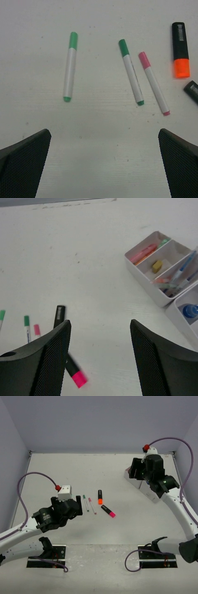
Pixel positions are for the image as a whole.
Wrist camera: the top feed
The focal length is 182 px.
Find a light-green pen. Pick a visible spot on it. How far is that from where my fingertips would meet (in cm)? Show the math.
Where the fingertips would meet: at (102, 142), depth ≈ 14.8 cm
Light-green pen: at (69, 65), depth ≈ 31.4 cm
Forward = object depth - fingertip depth = 31.4 - 14.8 = 16.6 cm
Right of the fingertips ≈ -6.5 cm
Down from the fingertips ≈ -10.7 cm
Distance = √(forward² + right² + down²) = √(16.6² + (-6.5)² + (-10.7)²) = 20.8 cm
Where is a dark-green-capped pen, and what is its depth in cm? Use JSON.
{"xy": [130, 71], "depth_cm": 32.0}
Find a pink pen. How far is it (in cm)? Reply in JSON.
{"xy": [154, 82], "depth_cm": 32.3}
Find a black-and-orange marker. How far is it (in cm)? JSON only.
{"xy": [181, 49], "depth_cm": 32.7}
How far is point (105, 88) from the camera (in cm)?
32.2
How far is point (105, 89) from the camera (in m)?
0.322
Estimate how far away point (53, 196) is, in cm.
29.9
